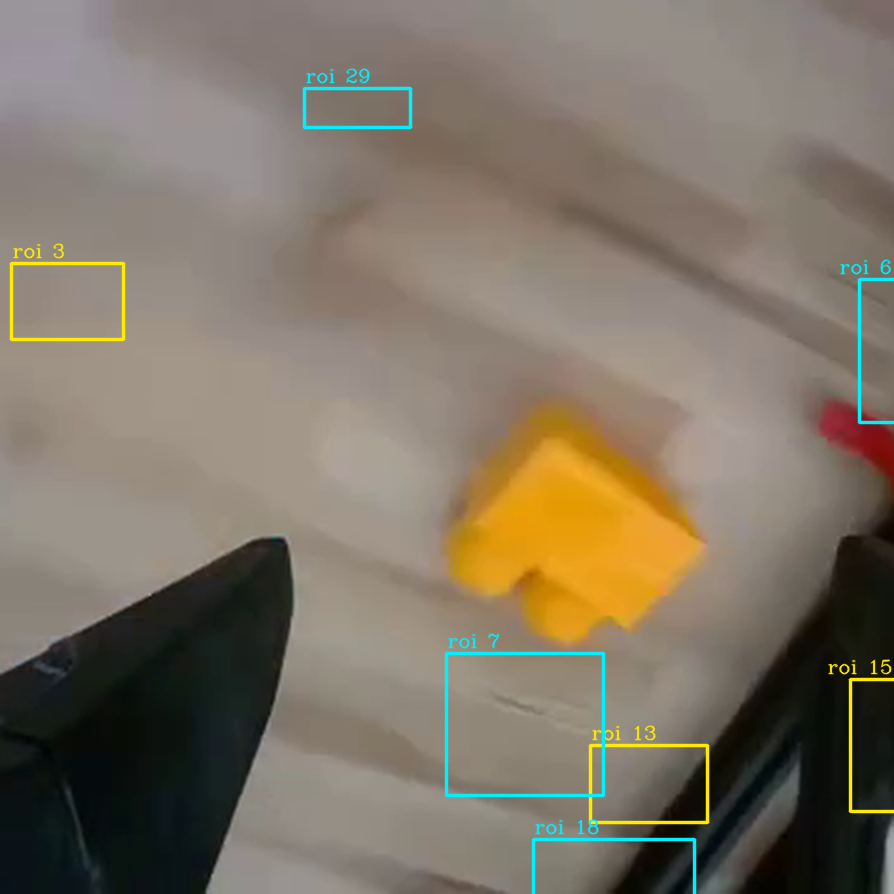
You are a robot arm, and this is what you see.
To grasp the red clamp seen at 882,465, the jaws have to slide right.
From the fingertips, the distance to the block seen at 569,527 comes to one hundred thirty-three millimetres.
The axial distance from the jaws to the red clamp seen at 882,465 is one hundred fifty-nine millimetres.
